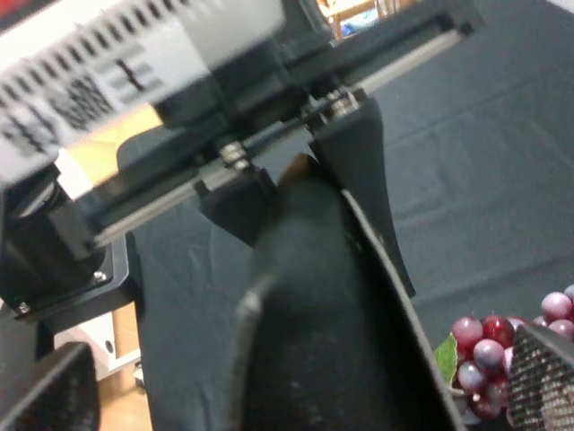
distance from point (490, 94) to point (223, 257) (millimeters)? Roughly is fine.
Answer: 349
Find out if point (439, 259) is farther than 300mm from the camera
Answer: yes
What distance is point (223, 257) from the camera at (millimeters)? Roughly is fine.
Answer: 551
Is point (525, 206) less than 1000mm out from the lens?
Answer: yes
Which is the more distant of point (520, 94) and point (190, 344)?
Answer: point (520, 94)
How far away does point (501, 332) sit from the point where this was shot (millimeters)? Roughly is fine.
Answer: 351
